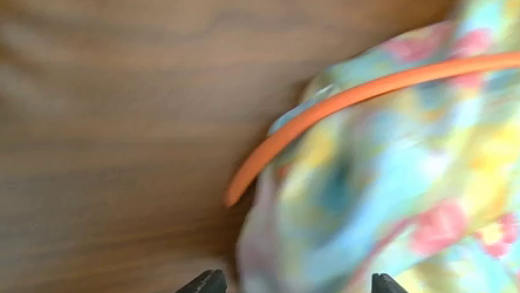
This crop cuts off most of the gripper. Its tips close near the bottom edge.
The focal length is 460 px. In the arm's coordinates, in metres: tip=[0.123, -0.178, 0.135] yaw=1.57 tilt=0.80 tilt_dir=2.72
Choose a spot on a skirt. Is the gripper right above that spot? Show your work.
Skirt: pixel (456, 193)
Going straight down, the gripper lands at: (220, 225)
Gap right in the image ≈ 0.113 m
Gap up in the image ≈ 0.021 m
Image right, in the arm's axes = (cos(yaw), sin(yaw)) = (cos(1.57), sin(1.57)) = (0.001, 1.000)
Image up, in the arm's axes = (-sin(yaw), cos(yaw)) = (-1.000, 0.001)
Move = gap right × image right + gap up × image up = 0.113 × (0.001, 1.000) + 0.021 × (-1.000, 0.001) = (-0.021, 0.113) m
Target = tip + move = (0.123, -0.178) + (-0.021, 0.113) = (0.102, -0.065) m
Distance to move = √((-0.021)² + 0.113²) = 0.115 m
Lined up (within 0.02 m)? 0.115 ≥ 0.02, so no
